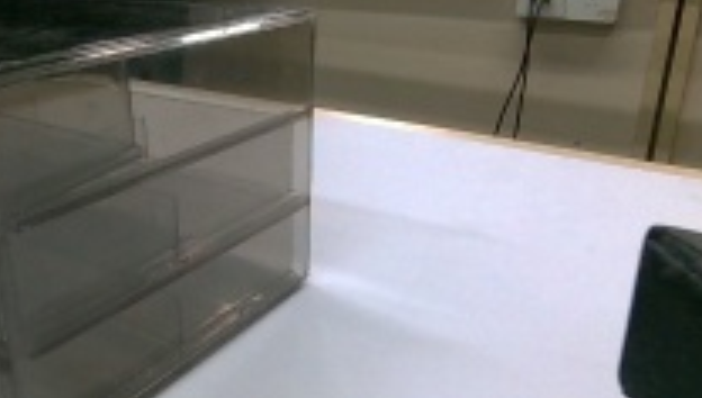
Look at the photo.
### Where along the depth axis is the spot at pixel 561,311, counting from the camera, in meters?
0.273 m

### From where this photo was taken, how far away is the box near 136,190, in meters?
0.183 m

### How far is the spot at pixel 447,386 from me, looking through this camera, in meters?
0.226 m

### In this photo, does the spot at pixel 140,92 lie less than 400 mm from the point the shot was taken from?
yes

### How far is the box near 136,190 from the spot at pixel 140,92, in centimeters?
2.5 cm

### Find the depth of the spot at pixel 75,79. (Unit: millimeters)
159 mm

